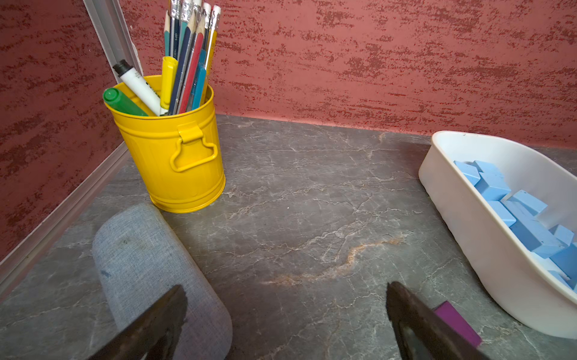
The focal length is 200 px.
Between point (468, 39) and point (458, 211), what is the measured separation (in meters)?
0.294

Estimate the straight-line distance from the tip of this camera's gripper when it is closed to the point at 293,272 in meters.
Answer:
0.116

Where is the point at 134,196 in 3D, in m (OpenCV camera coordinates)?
(-0.187, 0.021, 0.249)

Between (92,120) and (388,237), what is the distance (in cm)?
47.5

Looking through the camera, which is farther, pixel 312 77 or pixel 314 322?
pixel 312 77

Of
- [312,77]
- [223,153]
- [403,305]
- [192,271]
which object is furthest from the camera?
[312,77]

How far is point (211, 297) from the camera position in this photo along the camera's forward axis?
0.151 metres

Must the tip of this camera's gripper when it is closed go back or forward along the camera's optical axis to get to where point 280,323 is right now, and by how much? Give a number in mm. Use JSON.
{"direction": "forward", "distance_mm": 78}

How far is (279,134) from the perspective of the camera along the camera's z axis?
38.2cm

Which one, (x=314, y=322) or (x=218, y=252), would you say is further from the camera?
(x=218, y=252)

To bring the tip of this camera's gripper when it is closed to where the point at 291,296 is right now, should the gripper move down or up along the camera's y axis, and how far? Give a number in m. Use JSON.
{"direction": "down", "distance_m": 0.052}

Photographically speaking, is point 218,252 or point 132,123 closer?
point 132,123

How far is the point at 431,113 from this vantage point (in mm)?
429

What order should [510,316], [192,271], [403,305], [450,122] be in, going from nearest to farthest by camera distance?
1. [403,305]
2. [192,271]
3. [510,316]
4. [450,122]

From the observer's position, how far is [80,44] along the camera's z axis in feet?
0.979

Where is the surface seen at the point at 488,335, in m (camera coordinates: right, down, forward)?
(0.181, 0.132, 0.181)

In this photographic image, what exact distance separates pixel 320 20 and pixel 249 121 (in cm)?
20.0

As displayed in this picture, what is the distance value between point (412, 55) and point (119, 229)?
480mm

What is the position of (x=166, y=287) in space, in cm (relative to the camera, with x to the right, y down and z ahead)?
(-8.9, 7.6, 15.1)

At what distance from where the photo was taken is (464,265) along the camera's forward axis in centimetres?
22.6

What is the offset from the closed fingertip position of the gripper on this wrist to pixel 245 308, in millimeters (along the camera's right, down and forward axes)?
(-36, 57, 83)

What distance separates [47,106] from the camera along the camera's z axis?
26.2cm

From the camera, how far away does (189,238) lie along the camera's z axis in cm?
21.8

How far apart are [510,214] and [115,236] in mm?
425

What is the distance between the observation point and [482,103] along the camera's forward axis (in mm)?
413

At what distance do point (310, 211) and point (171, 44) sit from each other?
217 mm

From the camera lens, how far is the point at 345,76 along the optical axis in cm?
38.1
